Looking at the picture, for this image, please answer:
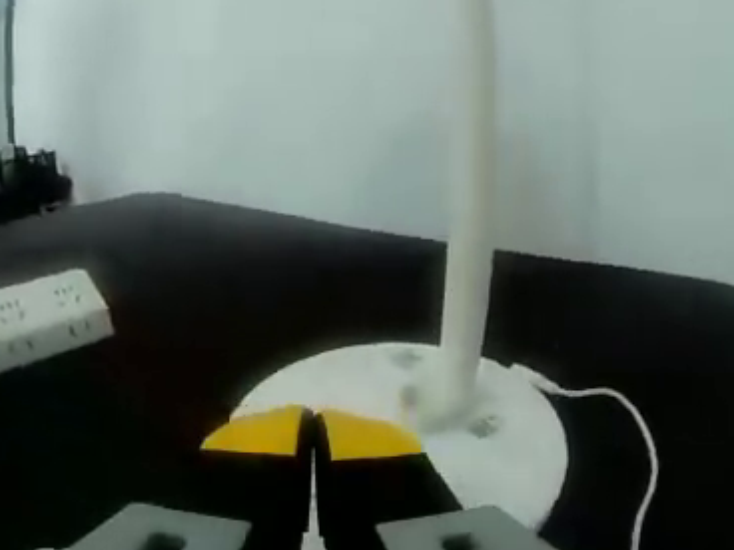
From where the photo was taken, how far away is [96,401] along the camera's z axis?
19.0cm

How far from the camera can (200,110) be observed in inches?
26.20

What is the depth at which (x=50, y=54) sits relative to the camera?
3.679ft

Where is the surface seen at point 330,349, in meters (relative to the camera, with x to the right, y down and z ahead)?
(-0.022, 0.047, 0.260)

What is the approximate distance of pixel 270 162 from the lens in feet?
1.986

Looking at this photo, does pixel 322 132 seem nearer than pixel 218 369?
No

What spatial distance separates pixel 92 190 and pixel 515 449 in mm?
1318

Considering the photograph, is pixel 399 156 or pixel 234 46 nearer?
pixel 399 156

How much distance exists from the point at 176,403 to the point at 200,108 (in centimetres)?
61.9

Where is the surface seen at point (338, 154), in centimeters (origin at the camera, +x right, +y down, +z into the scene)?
(-3.6, -15.6, 53.2)

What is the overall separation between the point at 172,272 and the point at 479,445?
32.9 cm

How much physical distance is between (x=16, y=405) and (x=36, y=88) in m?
1.903

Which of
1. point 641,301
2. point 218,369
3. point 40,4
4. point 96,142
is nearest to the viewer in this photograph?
point 218,369

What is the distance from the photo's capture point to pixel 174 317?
29.0 centimetres

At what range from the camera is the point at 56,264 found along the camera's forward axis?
0.381 meters

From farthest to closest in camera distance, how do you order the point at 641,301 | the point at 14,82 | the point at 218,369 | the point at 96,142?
the point at 14,82
the point at 96,142
the point at 641,301
the point at 218,369

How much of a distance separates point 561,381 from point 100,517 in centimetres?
23.1

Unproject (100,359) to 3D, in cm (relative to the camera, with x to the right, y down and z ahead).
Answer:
(-16.6, 6.0, 22.8)

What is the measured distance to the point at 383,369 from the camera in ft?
0.714

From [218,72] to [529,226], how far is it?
1.760 feet

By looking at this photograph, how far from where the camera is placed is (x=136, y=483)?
145 millimetres

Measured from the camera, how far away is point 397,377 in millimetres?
209

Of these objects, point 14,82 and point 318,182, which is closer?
point 318,182
